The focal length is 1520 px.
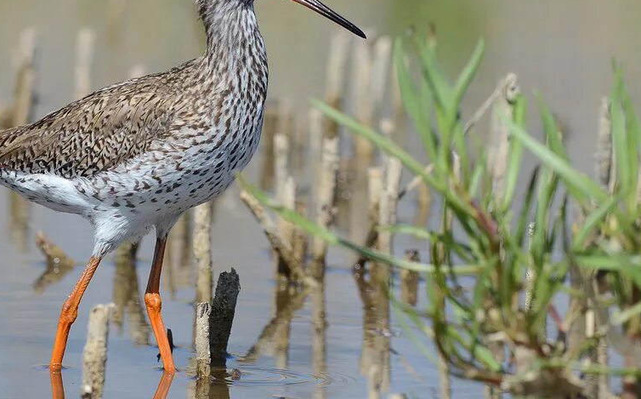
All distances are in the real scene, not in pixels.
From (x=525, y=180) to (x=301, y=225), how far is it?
7758mm

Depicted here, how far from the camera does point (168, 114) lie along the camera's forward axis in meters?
8.46

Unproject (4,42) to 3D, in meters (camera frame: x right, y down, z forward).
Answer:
(-3.78, -1.88, 18.10)

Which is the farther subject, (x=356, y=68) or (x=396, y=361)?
(x=356, y=68)

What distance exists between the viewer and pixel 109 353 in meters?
9.06

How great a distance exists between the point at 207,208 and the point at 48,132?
1.25 meters

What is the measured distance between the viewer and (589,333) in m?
6.72

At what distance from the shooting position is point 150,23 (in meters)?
19.7

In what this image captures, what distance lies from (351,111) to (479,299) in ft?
32.7

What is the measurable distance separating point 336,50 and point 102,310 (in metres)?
8.05

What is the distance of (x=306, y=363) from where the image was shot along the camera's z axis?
9.00m

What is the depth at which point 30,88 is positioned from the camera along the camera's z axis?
14.1 meters

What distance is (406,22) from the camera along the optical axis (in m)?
18.8

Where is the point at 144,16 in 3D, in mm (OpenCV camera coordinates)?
(-2326, -2412, 20032)

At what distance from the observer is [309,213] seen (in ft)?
40.2

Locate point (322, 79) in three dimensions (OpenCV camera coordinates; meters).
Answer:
(0.02, -1.32, 16.86)

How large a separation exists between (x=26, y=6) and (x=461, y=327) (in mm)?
14644

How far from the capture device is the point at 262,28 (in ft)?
61.8

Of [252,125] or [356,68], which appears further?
[356,68]

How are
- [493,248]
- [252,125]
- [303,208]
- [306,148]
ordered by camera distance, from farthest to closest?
[306,148] > [303,208] > [252,125] > [493,248]

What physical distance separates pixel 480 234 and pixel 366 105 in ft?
26.2

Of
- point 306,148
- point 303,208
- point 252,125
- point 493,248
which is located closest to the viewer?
point 493,248

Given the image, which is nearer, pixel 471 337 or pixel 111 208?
pixel 471 337
